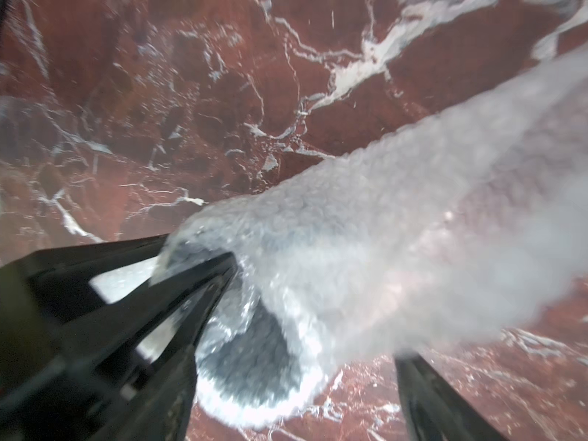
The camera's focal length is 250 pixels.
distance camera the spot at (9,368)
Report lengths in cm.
7.8 centimeters

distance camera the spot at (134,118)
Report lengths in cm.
22.7 centimeters

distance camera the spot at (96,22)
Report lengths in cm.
21.7 centimeters

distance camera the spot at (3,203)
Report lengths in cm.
34.8 centimeters

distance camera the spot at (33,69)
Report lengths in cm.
26.0 centimeters

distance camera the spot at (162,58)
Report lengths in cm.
20.1 centimeters

